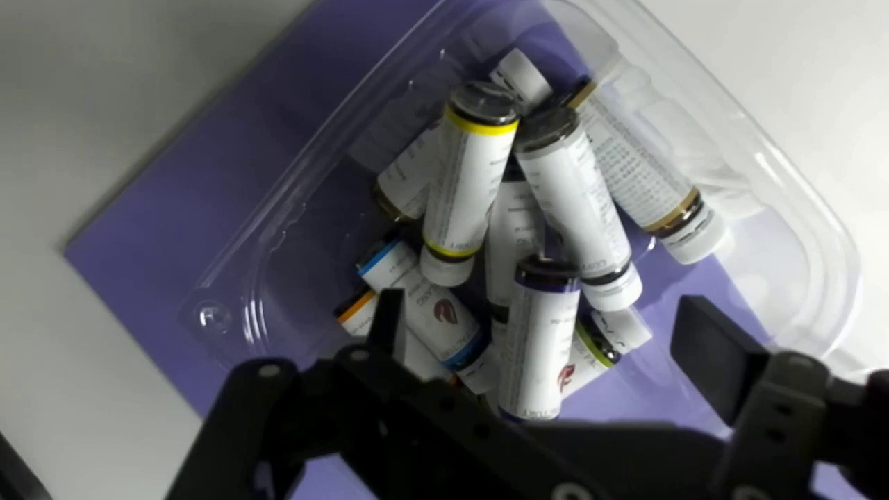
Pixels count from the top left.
To fit around the white-labelled vials, the fingers should spread 0.9 in.
Between the purple-banded vial and the purple sheet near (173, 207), the one lying at greater depth is the purple sheet.
Along the camera's viewing axis, the white-labelled vials are 6.7 in out.
